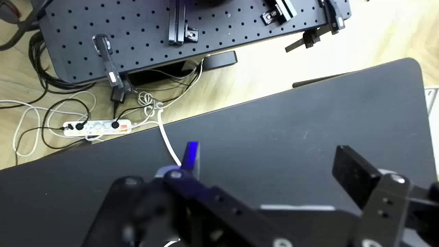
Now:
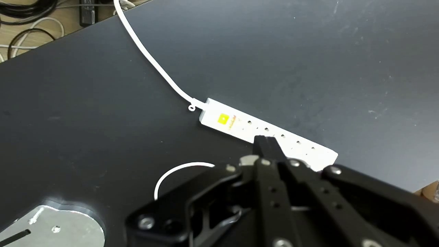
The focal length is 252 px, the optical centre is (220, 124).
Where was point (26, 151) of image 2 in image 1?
[71, 214]
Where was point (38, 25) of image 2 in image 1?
[76, 96]
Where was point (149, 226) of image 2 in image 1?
on the gripper
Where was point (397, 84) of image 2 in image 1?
hidden
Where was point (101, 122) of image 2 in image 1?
hidden
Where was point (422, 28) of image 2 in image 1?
[366, 154]
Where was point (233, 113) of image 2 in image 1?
hidden
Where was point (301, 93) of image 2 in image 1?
[279, 191]
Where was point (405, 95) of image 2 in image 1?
hidden
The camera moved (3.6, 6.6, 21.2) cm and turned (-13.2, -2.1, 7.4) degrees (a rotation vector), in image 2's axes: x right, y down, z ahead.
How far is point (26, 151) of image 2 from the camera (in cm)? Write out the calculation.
Match in image 1: (71, 214)
Lens distortion: small
Without the rotation = (71, 214) rotated by (13.2, 2.1, -7.4) degrees = (100, 168)
Parallax in x = 100 - 26 = 74 px
Pixels from centre = 100 - 220 = -120 px
Depth = (focal length × move right - pixels from centre × move ahead) / parallax = (252 × 3.6 - (-120) × 21.2) / 74 = (907.2 - (-2544)) / 74 = 3451.2 / 74 = 46.6 cm
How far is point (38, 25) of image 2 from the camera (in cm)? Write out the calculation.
Match in image 1: (76, 96)
Lens distortion: small
Without the rotation = (76, 96) rotated by (13.2, 2.1, -7.4) degrees = (76, 55)
Parallax in x = 76 - 38 = 38 px
Pixels from centre = 76 - 220 = -144 px
Depth = (focal length × move right - pixels from centre × move ahead) / parallax = (252 × 3.6 - (-144) × 21.2) / 38 = (907.2 - (-3052.8)) / 38 = 3960 / 38 = 104.2 cm
